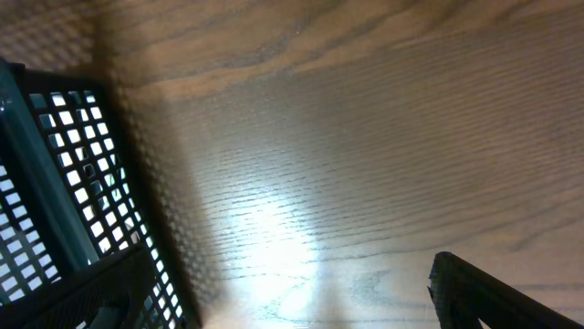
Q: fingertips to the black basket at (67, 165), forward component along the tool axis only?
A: Approx. 9.2 centimeters.
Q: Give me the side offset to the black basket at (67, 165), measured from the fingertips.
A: 13.8 centimeters to the left to line up with the black basket at (67, 165).
